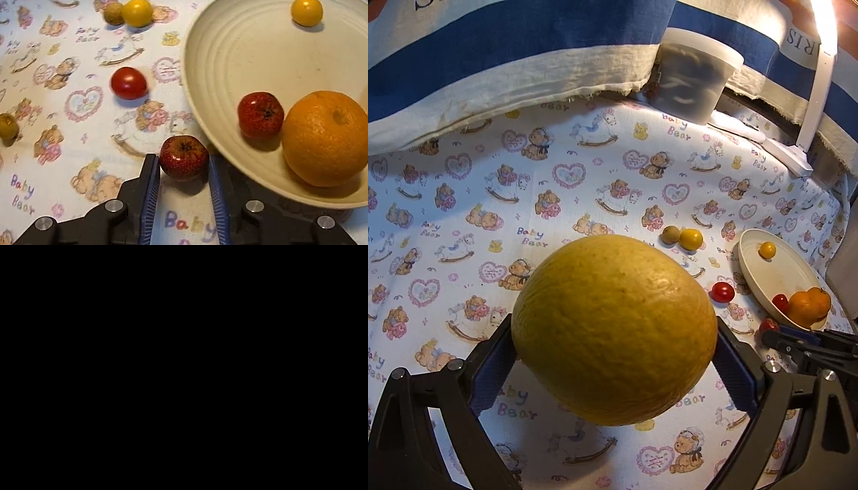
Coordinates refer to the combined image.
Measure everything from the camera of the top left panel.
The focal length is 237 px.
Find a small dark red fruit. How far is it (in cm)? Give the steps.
Location: (184, 157)
Edge pixels: (159, 157), (208, 157)
Size in pixels = 208 − 159 = 49 px
True size ≈ 2.6 cm
Depth = focal length × true size / size in pixels = 237 × 2.6 / 49 = 12.6 cm
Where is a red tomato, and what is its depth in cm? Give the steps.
Location: (129, 83)
Edge pixels: (120, 67), (136, 99)
Size in pixels = √((136 − 120)² + (99 − 67)²) = 36 px
True size ≈ 2.5 cm
Depth = focal length × true size / size in pixels = 237 × 2.5 / 36 = 16.5 cm
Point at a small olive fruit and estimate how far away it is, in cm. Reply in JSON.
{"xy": [7, 126], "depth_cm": 15.8}
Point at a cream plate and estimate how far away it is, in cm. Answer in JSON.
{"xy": [245, 44], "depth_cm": 17.5}
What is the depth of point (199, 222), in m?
0.118
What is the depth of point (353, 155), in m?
0.083
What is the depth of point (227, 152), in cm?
10.9
